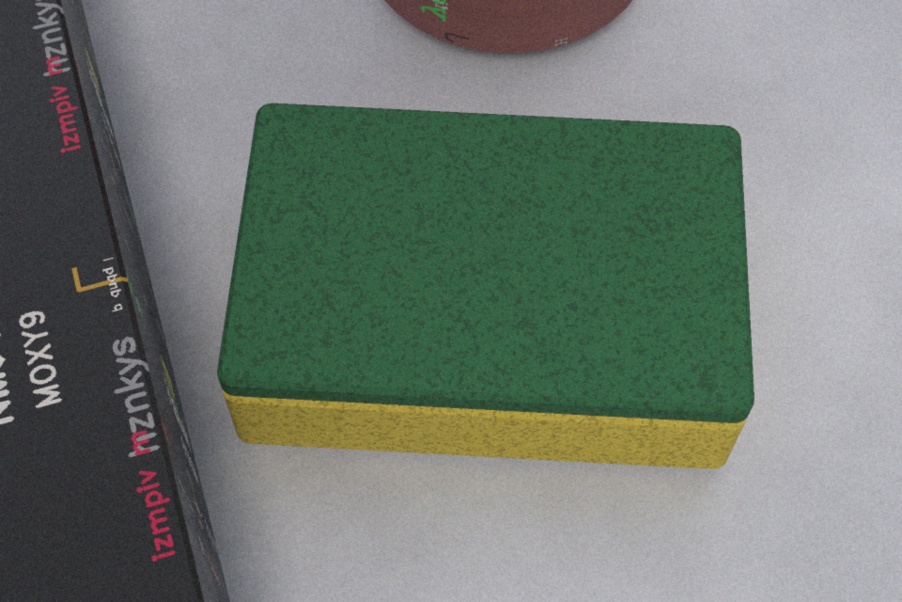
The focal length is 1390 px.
What is the true 3D distance from the sponge at (490, 287) to pixel (275, 372)? Answer in a sentence. Measured in 3D, the distance from the sponge at (490, 287) to pixel (275, 372) is 0.042 m.
Compute the norm of the vector from pixel (7, 100) to pixel (136, 208). Answer in a sentence. Pixel (7, 100) and pixel (136, 208) are 0.062 m apart.
What's the z-distance of the sponge at (490, 287) from the camera? Answer in a sentence. From the lens, the sponge at (490, 287) is about 0.252 m away.
Give me the range from the camera to pixel (275, 372). Answer in a sentence. In this image, the depth of pixel (275, 372) is roughly 0.244 m.
